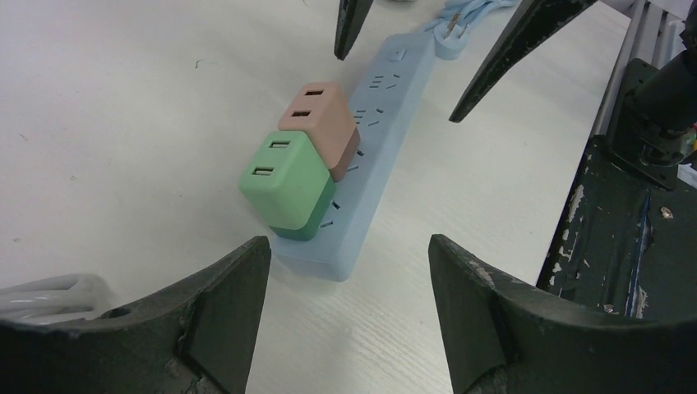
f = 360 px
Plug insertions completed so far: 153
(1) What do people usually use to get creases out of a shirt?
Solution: A clothes iron
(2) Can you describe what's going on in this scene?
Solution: A pale power strip lies on a light tabletop, with a green and a pinkish-orange cube-shaped adapter plugged in side by side at its near end. Dark gripper fingers reach in from the top and bottom edges, and some dark equipment stands along the right side.
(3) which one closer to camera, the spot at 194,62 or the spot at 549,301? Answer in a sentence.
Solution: Between the spot at 194,62 and the spot at 549,301, the lens is nearest to the spot at 549,301.
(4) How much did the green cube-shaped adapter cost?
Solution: I can't tell what it cost from a photo.
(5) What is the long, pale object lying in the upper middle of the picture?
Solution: A power strip
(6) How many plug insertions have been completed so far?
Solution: 153 plug insertions have been completed so far.
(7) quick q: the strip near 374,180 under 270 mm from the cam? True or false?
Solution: true
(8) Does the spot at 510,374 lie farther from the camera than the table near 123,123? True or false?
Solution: false
